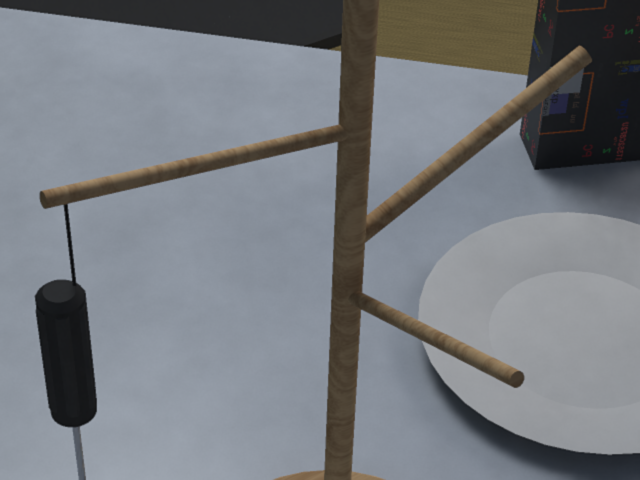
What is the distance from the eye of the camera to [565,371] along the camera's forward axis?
3.086 ft

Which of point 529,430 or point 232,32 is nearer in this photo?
point 529,430

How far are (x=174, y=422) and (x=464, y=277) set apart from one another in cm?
20.8

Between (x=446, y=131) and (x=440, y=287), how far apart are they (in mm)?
175

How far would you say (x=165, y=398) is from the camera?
0.923 metres

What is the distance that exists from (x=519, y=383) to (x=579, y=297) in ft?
1.399

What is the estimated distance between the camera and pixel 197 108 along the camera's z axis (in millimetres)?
1128

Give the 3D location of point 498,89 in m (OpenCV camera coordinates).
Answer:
(0.131, -0.110, 1.154)

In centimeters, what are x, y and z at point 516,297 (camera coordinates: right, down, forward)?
(12.3, 3.6, 98.7)

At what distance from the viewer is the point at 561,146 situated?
1074mm

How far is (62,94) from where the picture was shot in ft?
3.729

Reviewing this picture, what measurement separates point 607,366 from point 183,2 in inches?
46.47

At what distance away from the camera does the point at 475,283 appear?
986 mm

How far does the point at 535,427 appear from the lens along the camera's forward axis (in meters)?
0.895

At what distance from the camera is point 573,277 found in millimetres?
1001

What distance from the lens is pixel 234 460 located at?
0.889 meters

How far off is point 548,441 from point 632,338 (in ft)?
0.370

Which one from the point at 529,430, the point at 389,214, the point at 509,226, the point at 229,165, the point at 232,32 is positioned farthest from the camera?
the point at 232,32

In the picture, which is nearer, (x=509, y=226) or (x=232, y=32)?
(x=509, y=226)

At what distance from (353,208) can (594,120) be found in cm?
46.9

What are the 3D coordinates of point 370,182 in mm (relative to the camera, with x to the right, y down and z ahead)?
(34, -39, 1072)

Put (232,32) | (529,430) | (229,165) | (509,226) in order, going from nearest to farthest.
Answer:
(229,165) < (529,430) < (509,226) < (232,32)
